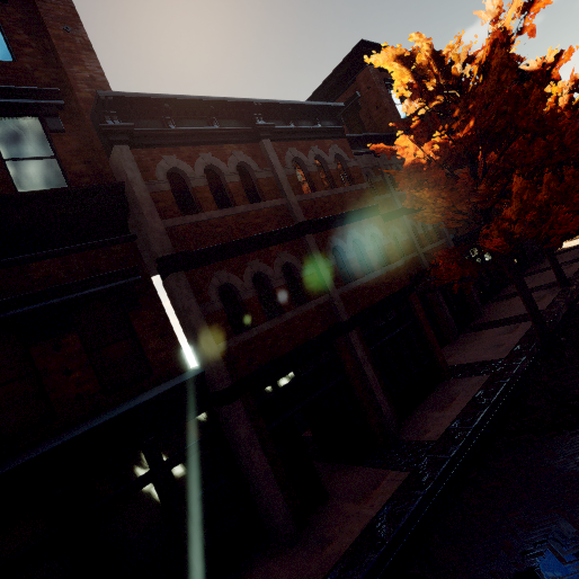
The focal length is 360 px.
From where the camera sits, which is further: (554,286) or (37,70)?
(554,286)

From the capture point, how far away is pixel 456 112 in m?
11.1

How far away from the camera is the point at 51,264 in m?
6.47

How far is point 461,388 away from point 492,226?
4.83 m

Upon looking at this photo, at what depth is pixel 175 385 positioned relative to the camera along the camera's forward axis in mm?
6703

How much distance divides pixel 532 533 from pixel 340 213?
27.0ft

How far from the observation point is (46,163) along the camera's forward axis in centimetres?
709

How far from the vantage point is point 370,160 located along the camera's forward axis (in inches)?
635

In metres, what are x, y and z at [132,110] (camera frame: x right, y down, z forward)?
(-3.42, -3.84, 7.79)

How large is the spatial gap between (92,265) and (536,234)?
11.8 m

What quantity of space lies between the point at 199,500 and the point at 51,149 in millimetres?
7738

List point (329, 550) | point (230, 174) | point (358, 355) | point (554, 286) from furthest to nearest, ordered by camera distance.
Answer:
point (554, 286) > point (358, 355) > point (230, 174) > point (329, 550)

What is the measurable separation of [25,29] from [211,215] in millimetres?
5462

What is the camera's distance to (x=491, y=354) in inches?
506

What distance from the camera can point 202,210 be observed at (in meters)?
8.17

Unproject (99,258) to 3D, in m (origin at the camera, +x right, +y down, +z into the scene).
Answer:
(-3.85, -0.61, 7.05)

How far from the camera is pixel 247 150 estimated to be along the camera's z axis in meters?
9.57

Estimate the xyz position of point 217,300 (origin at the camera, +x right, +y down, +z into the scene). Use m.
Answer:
(-1.55, 0.25, 7.62)

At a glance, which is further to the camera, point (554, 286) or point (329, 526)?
point (554, 286)

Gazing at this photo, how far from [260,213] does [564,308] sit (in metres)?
12.7

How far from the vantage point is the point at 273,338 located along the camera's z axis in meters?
8.25

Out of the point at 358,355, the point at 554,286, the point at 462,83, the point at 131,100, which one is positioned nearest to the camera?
the point at 131,100

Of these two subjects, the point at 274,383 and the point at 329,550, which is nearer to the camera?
the point at 329,550
